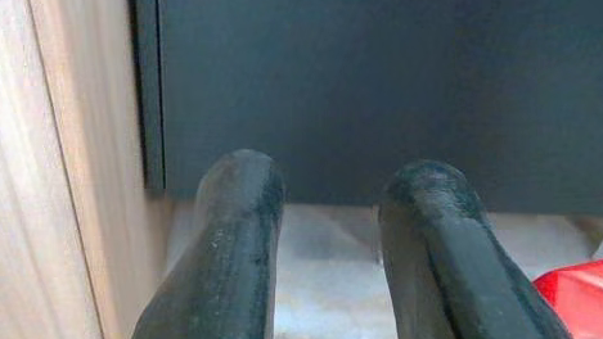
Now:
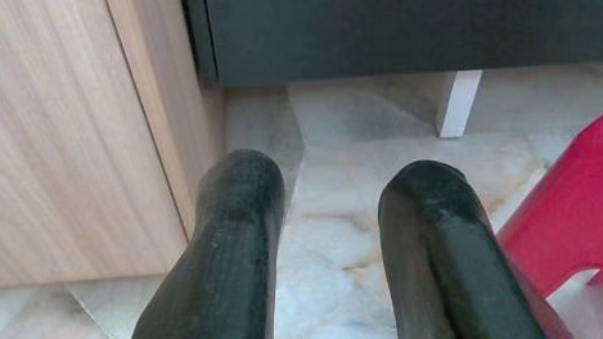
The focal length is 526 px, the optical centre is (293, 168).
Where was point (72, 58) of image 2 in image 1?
[14, 171]
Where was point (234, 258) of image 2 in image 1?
on the gripper
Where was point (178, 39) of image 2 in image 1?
[128, 153]
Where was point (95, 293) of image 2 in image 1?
out of view
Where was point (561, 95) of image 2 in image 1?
hidden
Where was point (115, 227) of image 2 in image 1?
[30, 337]
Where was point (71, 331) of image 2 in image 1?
out of view
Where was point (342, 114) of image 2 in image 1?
[287, 230]
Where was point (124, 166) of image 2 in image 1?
[50, 277]
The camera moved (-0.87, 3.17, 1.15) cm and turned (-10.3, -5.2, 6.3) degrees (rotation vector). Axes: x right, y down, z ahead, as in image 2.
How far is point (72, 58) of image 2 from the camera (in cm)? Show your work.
In image 1: (14, 171)
Lens distortion: small
Without the rotation = (14, 171) rotated by (10.3, 5.2, -6.3) degrees = (67, 105)
Shift in y = 105 - 58 = 47 px
Pixels from centre = 105 - 168 = -63 px
Depth = (focal length × move down - pixels from centre × move ahead) / shift = (526 × 3.17 - (-63) × 1.15) / 47 = (1667.42 - (-72.45)) / 47 = 1739.87 / 47 = 37.0 cm
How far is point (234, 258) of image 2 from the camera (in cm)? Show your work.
In image 1: it moves with the camera, so can't triangulate
Depth by eye ≈ 6.8 cm
